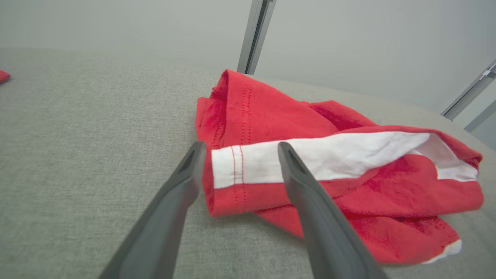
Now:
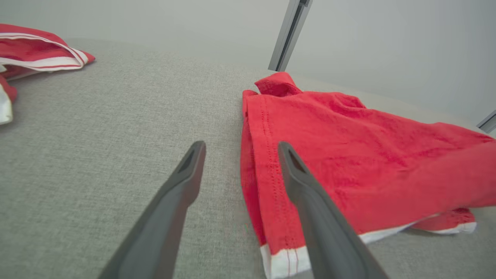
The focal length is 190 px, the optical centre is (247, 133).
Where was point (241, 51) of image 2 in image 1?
[206, 51]
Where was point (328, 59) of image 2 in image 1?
[299, 56]
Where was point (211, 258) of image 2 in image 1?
out of view
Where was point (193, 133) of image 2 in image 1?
[124, 170]
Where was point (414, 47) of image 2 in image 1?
[383, 41]
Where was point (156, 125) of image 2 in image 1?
[74, 164]
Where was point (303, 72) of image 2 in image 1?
[274, 71]
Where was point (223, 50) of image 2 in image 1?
[187, 51]
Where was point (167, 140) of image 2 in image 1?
[86, 185]
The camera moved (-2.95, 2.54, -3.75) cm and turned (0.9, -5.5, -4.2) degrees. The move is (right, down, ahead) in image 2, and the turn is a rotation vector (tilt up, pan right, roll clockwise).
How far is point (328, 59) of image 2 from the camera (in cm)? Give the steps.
Match in image 1: (299, 56)
Lens distortion: small
With the camera's turn undone = (299, 56) rotated by (-0.9, 5.5, 4.2) degrees = (324, 62)
Disparity in x = 324 − 328 = -4 px, too small to triangulate
Estimated depth ≈ 66.6 cm
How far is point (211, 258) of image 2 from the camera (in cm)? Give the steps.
Match in image 1: out of view, so can't triangulate
Estimated depth ≈ 12.2 cm
